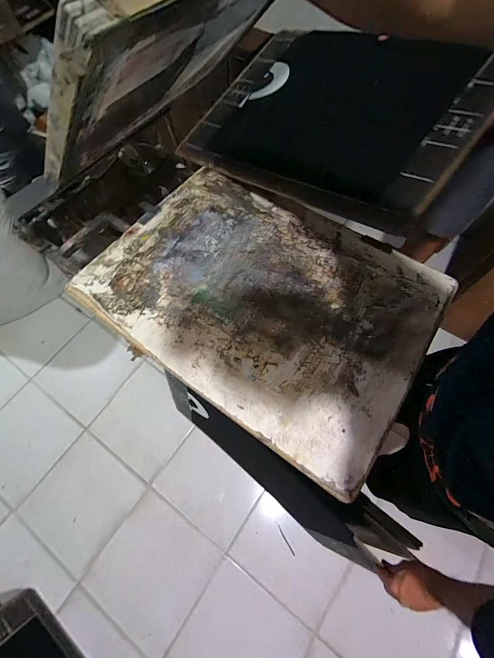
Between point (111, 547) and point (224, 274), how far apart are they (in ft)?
3.855

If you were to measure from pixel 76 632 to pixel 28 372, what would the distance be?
1085 mm

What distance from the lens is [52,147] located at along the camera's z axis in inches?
18.80

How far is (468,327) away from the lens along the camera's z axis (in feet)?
4.692

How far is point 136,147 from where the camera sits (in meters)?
0.863

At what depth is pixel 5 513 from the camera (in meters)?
1.142

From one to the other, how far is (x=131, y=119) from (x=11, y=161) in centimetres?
106.8

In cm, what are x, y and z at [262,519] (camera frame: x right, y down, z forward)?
(6.3, 77.6, 115.0)

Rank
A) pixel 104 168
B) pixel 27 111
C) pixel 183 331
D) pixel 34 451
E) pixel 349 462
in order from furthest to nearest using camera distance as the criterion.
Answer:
pixel 27 111
pixel 34 451
pixel 104 168
pixel 183 331
pixel 349 462

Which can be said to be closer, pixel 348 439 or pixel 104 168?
pixel 348 439

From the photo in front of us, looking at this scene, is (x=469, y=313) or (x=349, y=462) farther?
(x=469, y=313)

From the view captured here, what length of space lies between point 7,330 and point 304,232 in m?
1.524

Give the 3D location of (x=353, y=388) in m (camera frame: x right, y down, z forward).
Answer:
(0.225, 0.126, 0.607)

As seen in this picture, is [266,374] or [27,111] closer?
[266,374]

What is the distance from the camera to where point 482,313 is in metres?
1.370

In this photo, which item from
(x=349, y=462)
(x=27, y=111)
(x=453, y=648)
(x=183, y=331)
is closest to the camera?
(x=349, y=462)

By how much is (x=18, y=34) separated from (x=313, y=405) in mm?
1977

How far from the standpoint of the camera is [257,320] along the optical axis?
676 millimetres

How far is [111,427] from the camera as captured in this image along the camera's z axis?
1263mm

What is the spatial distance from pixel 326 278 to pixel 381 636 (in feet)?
4.153

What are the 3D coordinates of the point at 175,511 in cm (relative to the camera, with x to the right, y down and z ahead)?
(-30.3, 76.9, 117.9)

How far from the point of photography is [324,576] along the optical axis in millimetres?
1072

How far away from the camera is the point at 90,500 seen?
1.152 metres
